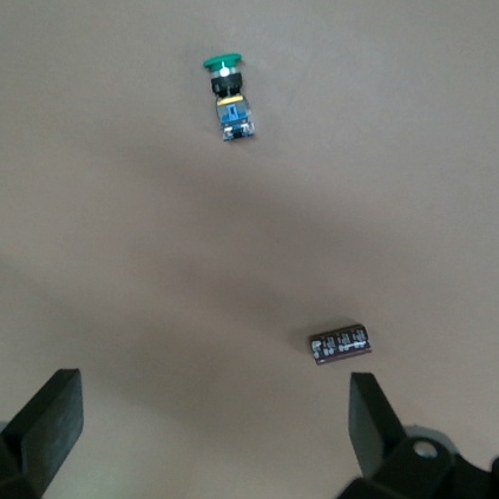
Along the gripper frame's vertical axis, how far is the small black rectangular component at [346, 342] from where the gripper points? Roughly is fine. 11 centimeters down
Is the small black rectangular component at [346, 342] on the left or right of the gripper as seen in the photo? right
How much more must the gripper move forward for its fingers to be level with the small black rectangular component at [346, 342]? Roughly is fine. about 31 centimeters
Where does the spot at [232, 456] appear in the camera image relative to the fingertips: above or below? below
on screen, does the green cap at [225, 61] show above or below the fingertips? above
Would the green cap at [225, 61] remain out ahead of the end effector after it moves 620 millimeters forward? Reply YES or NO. NO
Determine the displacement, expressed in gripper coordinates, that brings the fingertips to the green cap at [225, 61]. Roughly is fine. 1 centimeter left, 17 centimeters up, 29 centimeters forward
